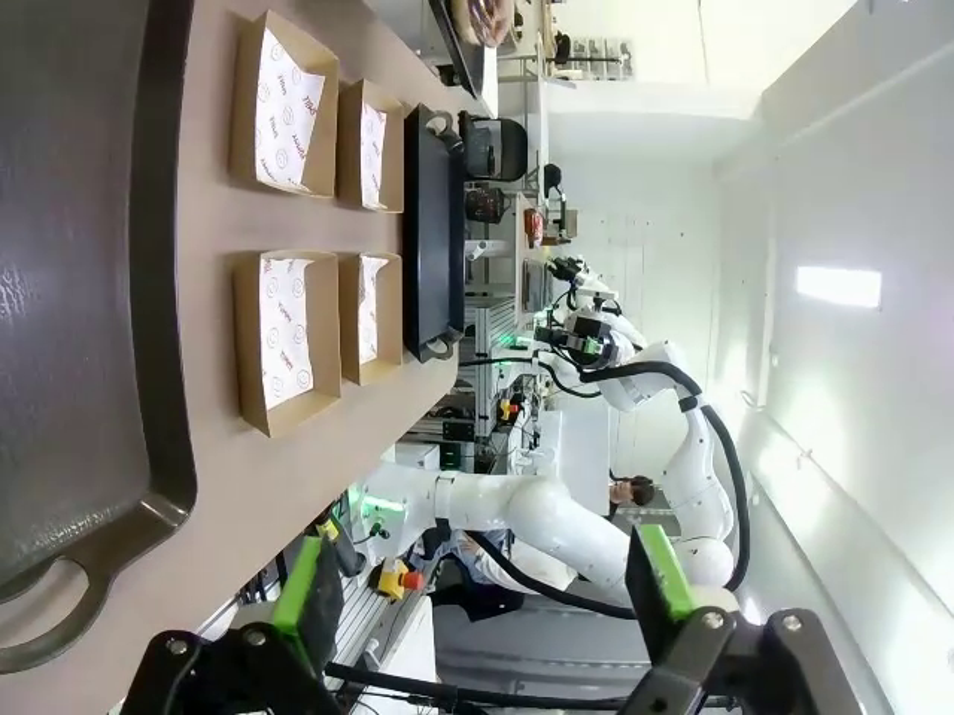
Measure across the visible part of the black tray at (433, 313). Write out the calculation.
Actual span ≈ 41.0 cm
Edge pixels: (433, 112), (433, 356)
Span in pixels = 356 - 112 = 244 px
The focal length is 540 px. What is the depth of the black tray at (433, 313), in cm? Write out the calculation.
Depth = focal length * actual span / span in pixels = 540 * 41.0 / 244 = 90.7 cm
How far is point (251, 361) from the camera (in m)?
0.39
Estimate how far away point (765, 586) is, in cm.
315.5
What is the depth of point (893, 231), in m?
2.10
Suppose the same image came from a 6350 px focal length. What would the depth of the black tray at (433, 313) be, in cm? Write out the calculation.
Depth = focal length * actual span / span in pixels = 6350 * 41.0 / 244 = 1067.0 cm
